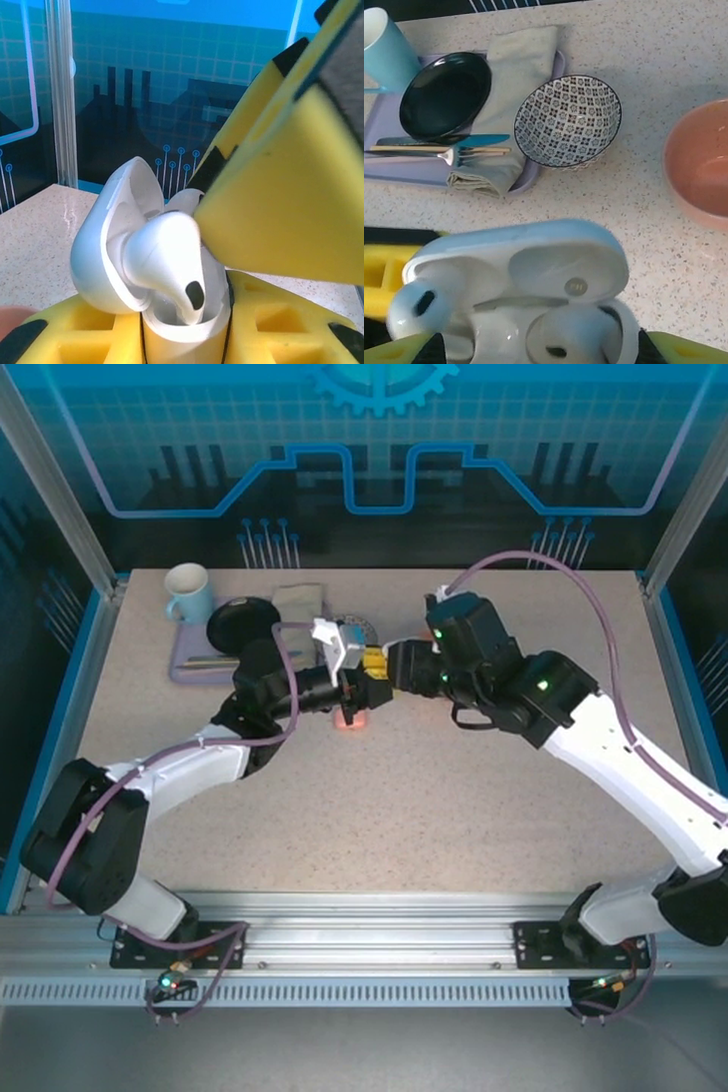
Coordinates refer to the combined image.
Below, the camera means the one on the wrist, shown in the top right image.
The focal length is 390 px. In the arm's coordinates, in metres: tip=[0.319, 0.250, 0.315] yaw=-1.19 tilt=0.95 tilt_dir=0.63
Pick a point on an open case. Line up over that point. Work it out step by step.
Open case: at (540, 266)
Going straight down, the gripper lands at: (550, 357)
Error right in the image ≈ 0.003 m
Error up in the image ≈ 0.020 m
Image right, in the arm's axes = (cos(yaw), sin(yaw)) = (cos(-1.19), sin(-1.19)) = (0.372, -0.928)
Image up, in the arm's axes = (-sin(yaw), cos(yaw)) = (0.928, 0.372)
Move = error right × image right + error up × image up = 0.003 × (0.372, -0.928) + 0.020 × (0.928, 0.372) = (0.020, 0.005) m
New position = tip + move = (0.319, 0.250) + (0.020, 0.005) = (0.339, 0.255) m
Length of the move = √(0.020² + 0.005²) = 0.021 m
Already lined up (within 0.02 m)? 0.021 ≥ 0.02, so no
